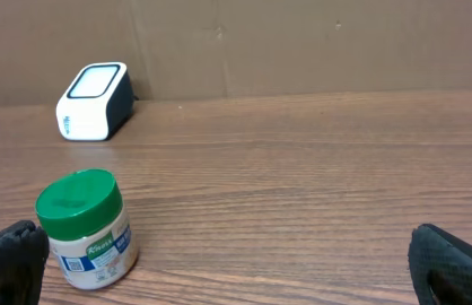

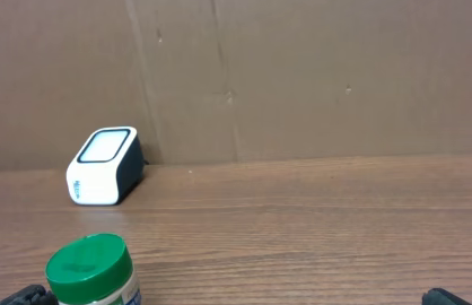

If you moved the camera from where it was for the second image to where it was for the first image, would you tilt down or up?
down

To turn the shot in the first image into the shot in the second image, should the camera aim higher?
yes

